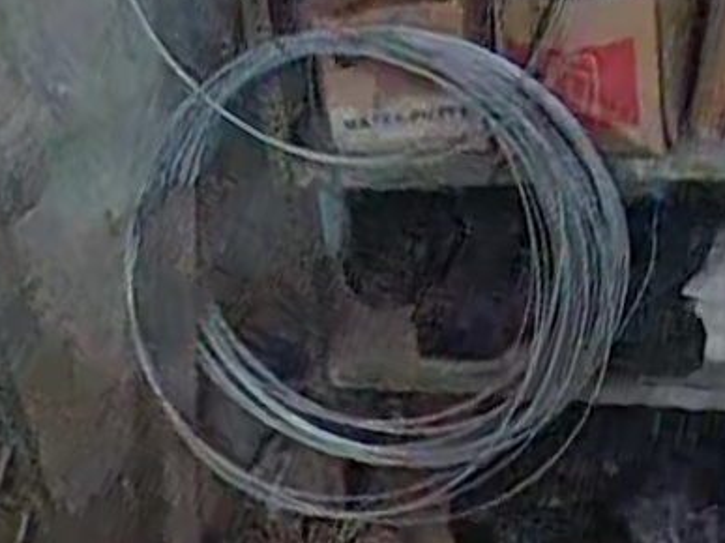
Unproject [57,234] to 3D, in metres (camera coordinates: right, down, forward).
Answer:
(-0.422, -0.050, 1.452)

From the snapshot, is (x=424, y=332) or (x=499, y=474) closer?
(x=499, y=474)

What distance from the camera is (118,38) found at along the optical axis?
1.46m

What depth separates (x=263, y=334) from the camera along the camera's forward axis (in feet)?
6.14

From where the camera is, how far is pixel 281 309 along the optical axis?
6.007 feet

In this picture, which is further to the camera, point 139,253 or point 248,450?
point 248,450

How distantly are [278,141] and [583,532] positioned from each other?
32.93 inches

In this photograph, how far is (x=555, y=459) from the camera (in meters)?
1.66

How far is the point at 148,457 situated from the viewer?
1628mm

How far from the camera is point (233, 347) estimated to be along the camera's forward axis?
1638mm

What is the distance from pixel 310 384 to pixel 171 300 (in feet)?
1.48

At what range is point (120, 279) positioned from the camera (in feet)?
5.02

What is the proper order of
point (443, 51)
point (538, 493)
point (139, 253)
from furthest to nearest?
point (538, 493) → point (139, 253) → point (443, 51)

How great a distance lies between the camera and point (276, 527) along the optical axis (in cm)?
171.1

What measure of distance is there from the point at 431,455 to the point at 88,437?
0.52 m

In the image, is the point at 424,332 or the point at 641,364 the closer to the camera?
the point at 641,364

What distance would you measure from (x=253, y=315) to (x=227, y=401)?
21.6 cm

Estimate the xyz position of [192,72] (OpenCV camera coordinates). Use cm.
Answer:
(-24.0, -28.0, 148.0)

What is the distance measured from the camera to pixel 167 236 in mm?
1669

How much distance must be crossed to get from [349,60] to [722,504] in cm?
95.1

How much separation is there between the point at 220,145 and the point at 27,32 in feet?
1.06

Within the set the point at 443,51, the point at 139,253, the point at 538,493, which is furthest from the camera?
the point at 538,493

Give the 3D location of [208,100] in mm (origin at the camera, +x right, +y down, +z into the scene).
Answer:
(-218, -244, 1499)
